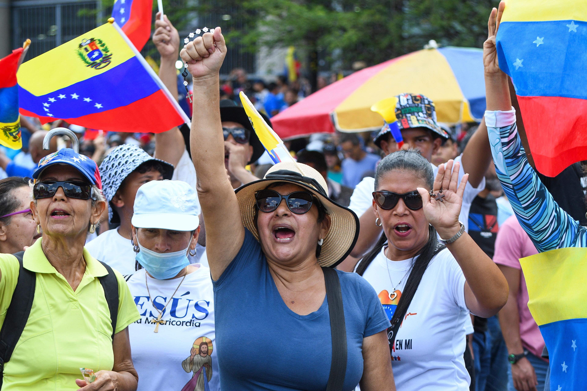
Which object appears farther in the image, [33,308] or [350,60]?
[350,60]

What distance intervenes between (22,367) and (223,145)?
121cm

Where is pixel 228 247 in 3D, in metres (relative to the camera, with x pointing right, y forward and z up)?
(-0.26, 4.95, -0.21)

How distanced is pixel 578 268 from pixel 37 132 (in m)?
8.89

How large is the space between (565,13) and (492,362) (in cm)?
628

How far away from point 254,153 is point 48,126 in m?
18.1

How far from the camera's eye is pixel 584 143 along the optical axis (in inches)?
191

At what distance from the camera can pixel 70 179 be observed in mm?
5523

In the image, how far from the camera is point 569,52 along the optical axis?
482cm

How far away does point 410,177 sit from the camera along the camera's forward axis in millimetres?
6141

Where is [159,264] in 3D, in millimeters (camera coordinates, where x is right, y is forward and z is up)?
(-684, 6219, -351)

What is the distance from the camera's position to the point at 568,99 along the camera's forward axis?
4.80 meters

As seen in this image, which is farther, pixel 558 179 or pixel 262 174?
pixel 262 174

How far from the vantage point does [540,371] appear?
880cm

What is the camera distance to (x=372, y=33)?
28906mm

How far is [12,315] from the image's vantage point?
4.95m

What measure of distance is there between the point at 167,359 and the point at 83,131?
2547cm

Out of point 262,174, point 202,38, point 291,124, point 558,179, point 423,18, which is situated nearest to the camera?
point 202,38

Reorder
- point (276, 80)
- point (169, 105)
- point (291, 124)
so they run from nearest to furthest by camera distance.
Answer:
point (169, 105) → point (291, 124) → point (276, 80)

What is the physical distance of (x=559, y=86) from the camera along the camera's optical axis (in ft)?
15.8

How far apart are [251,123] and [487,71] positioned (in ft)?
6.59

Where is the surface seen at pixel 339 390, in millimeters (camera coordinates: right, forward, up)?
(176, 4641, -744)

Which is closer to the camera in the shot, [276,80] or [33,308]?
[33,308]
